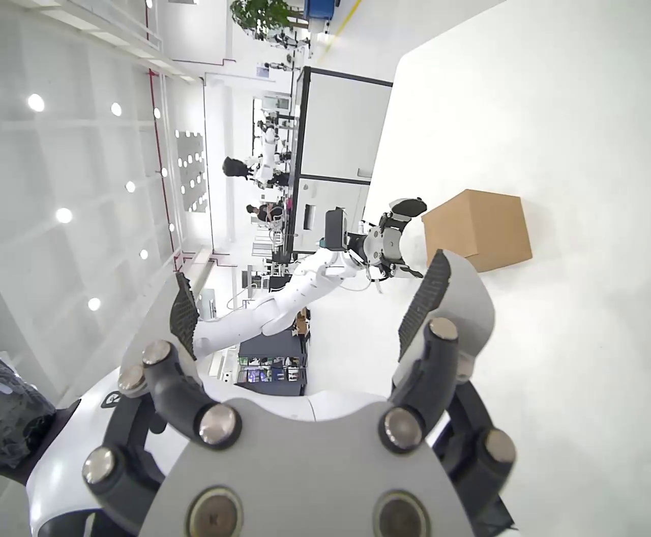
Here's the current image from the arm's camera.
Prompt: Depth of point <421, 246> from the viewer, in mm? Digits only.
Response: 502

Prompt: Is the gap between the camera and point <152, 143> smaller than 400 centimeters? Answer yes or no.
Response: No.

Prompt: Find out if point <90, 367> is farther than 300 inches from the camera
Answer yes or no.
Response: No.

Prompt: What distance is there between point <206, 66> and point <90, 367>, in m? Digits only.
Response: 7.486

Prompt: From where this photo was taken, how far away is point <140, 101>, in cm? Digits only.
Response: 542.7

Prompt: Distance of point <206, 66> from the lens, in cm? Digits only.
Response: 587.4

